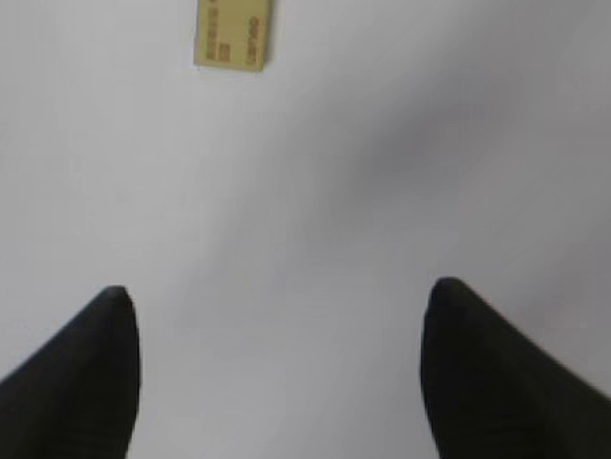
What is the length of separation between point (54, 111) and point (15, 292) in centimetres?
7.5

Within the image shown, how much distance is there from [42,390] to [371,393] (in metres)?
0.198

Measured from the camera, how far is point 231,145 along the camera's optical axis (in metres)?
0.223

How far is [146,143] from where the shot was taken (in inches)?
8.79

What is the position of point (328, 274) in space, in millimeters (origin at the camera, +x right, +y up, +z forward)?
(8, -17, 244)

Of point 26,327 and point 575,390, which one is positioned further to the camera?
point 26,327

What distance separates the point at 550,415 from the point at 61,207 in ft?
0.639

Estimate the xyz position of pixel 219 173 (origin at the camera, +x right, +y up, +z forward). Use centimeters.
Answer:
(-3.0, 1.9, 22.8)

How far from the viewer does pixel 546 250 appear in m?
0.238

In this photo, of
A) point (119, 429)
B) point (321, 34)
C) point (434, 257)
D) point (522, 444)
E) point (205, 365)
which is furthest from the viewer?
point (205, 365)

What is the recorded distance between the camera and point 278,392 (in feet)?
0.879

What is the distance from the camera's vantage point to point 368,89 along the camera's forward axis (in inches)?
8.43

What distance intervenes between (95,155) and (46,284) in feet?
0.185

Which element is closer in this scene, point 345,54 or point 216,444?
point 345,54

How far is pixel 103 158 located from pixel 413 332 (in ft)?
0.429

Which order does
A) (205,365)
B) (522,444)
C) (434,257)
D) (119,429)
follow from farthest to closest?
(205,365) > (434,257) > (119,429) > (522,444)

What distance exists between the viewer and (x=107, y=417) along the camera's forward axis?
0.103m

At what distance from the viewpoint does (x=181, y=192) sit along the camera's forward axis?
231 millimetres

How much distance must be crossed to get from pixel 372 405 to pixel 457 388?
0.173m

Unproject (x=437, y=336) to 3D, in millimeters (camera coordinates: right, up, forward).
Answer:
(22, -18, 112)

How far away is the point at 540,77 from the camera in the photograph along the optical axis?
0.212 meters

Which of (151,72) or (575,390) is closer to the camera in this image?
(575,390)

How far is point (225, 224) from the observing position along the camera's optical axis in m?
0.236
